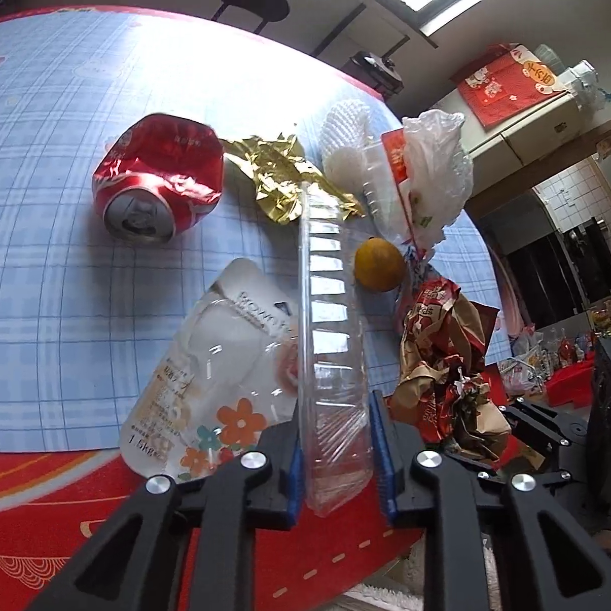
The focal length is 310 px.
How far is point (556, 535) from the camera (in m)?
0.04
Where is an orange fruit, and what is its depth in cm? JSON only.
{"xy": [379, 261], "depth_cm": 27.4}
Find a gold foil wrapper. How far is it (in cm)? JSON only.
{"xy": [278, 166], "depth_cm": 27.2}
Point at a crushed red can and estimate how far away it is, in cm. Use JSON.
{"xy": [159, 179], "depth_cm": 14.7}
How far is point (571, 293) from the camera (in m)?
2.61
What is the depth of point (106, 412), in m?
0.14
